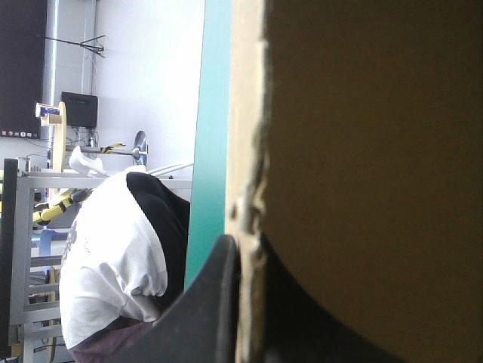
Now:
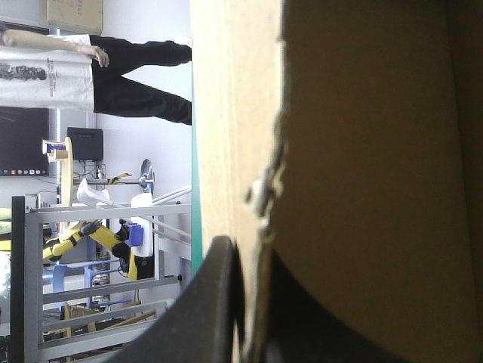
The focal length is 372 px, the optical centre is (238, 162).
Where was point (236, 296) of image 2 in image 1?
on the gripper
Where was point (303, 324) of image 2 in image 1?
on the gripper
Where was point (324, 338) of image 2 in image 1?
on the gripper
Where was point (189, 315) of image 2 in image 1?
on the gripper
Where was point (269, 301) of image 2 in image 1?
on the gripper
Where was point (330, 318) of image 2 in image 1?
on the gripper
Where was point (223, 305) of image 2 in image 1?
on the gripper
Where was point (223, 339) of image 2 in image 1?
on the gripper
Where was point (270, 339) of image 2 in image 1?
on the gripper
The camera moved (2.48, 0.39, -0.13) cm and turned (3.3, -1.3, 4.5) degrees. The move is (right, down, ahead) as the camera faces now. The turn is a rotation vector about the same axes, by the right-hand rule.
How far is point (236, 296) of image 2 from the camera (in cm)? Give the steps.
In image 1: it moves with the camera, so can't triangulate
Depth by eye ≈ 9.2 cm
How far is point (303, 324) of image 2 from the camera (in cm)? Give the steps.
In image 1: it moves with the camera, so can't triangulate
Depth by eye ≈ 6.9 cm
